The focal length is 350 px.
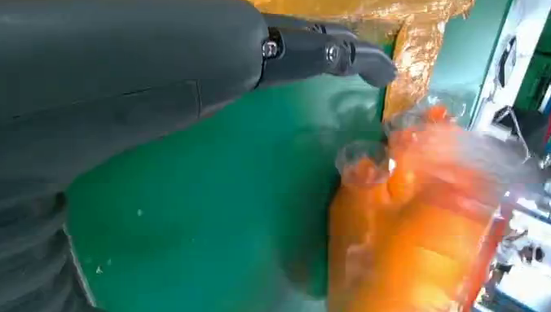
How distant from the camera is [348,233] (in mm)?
372

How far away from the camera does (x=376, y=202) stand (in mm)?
358

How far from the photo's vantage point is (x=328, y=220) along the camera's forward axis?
16.15 inches

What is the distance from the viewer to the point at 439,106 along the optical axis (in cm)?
45.6

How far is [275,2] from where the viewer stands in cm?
23.1

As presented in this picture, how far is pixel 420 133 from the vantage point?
40.2 cm

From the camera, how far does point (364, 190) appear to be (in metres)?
0.36

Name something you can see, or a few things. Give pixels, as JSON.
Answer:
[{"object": "held bottle", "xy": [411, 231]}]

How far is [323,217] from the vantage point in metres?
0.42
